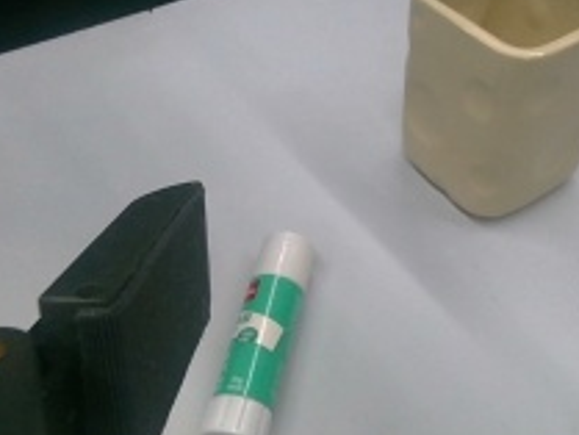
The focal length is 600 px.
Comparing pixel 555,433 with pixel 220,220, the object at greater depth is pixel 220,220.
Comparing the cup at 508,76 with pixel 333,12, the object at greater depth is pixel 333,12.
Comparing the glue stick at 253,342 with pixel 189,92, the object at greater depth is pixel 189,92.
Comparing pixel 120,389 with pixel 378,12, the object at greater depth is pixel 378,12.
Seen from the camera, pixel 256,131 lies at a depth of 374 millimetres.
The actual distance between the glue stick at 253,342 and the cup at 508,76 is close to 151 millimetres.
